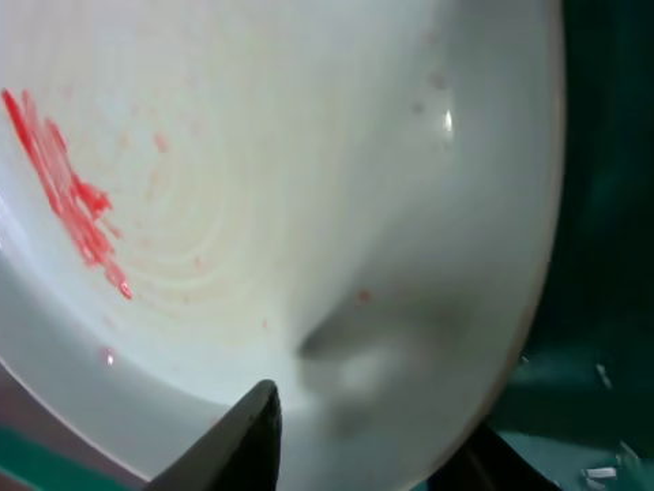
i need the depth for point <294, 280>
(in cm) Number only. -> 10.1
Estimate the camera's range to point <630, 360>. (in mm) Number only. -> 72
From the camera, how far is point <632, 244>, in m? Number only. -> 0.066
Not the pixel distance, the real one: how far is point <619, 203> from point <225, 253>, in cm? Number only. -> 8.3
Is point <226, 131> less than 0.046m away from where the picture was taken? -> no
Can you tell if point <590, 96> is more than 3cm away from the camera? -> yes
